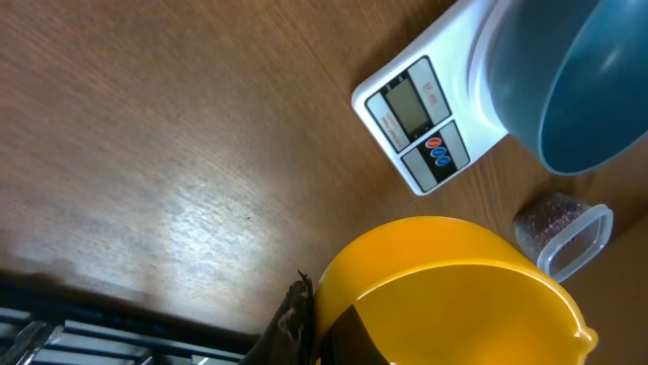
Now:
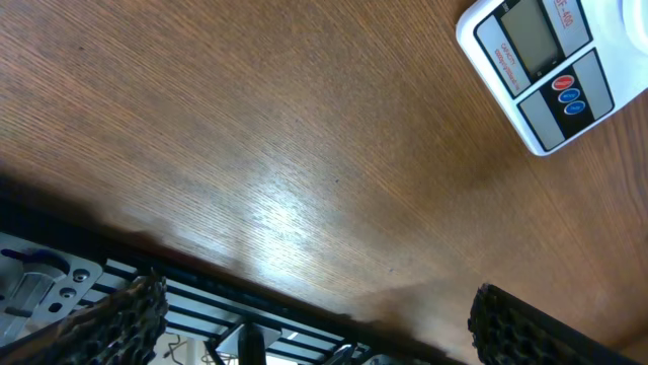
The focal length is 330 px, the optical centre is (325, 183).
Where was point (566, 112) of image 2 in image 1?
[437, 163]
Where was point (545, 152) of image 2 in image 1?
[423, 193]
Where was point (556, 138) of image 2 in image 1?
[431, 182]
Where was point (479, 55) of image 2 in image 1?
[370, 120]
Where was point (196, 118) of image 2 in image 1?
[109, 165]
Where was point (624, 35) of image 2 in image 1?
[472, 112]
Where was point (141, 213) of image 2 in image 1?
[39, 255]
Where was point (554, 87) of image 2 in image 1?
[427, 146]
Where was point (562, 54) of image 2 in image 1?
[431, 122]
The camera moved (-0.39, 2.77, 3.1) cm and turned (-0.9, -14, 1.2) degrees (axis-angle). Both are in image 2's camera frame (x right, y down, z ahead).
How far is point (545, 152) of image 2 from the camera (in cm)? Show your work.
Same point in image 1: (423, 193)
Lens distortion: small
With the camera's turn undone = (423, 193) rotated by (0.9, 14, -1.2) degrees = (520, 185)
Disparity in y = 185 - 152 = 33 px
Pixels from centre = 185 - 183 = 2 px
Depth = (focal length * move down - pixels from centre * move ahead) / disparity = (330 * 2.77 - 2 * 3.1) / 33 = (914.1 - 6.2) / 33 = 907.9 / 33 = 27.5 cm
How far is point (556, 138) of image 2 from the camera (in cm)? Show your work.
Same point in image 1: (431, 182)
Lens distortion: small
With the camera's turn undone = (431, 182) rotated by (0.9, 14, -1.2) degrees = (530, 173)
Disparity in y = 173 - 138 = 35 px
Pixels from centre = 173 - 183 = -10 px
Depth = (focal length * move down - pixels from centre * move ahead) / disparity = (330 * 2.77 - (-10) * 3.1) / 35 = (914.1 - (-31)) / 35 = 945.1 / 35 = 27.0 cm
